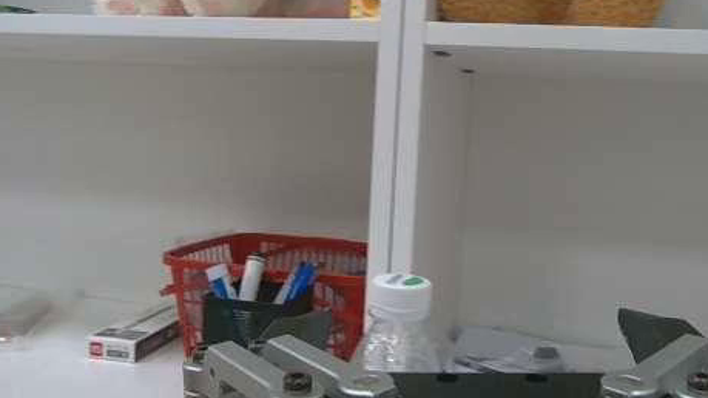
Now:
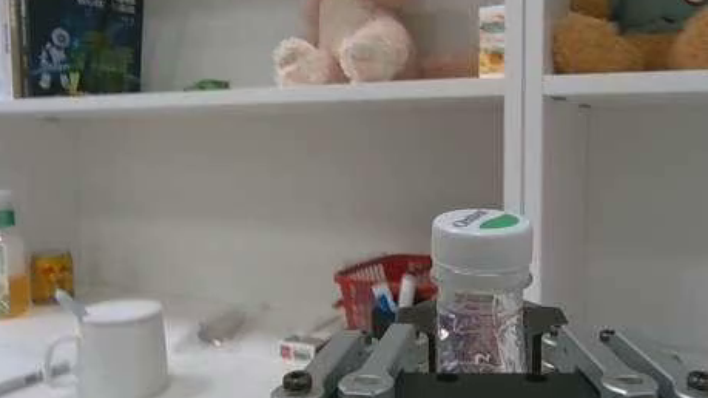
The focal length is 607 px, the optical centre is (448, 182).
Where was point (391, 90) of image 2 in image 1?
[241, 27]
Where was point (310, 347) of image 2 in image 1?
[130, 343]
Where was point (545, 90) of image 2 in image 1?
[427, 39]
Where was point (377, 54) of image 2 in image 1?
out of view
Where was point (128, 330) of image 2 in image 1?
out of view
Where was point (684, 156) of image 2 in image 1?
[569, 134]
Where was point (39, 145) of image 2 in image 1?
out of view
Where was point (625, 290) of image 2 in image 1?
[501, 277]
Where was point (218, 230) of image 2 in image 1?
[21, 200]
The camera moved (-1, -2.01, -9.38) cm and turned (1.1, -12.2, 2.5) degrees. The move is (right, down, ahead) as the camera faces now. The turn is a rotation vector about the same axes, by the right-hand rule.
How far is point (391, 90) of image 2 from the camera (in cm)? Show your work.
Match in image 1: (241, 27)
Lens distortion: small
Without the rotation = (241, 27) rotated by (-1.1, 12.2, -2.5) degrees = (372, 52)
Parallax in y = 52 - 90 = -38 px
Pixels from centre = 52 - 182 = -130 px
Depth = (focal length * move down - pixels from centre * move ahead) / parallax = (607 * (-2.01) - (-130) * (-9.38)) / (-38) = (-1220.07 - 1219.4) / (-38) = -2439.47 / (-38) = 64.2 cm
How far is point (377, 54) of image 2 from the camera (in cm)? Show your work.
Match in image 1: out of view, so can't triangulate
Depth by eye ≈ 68.5 cm
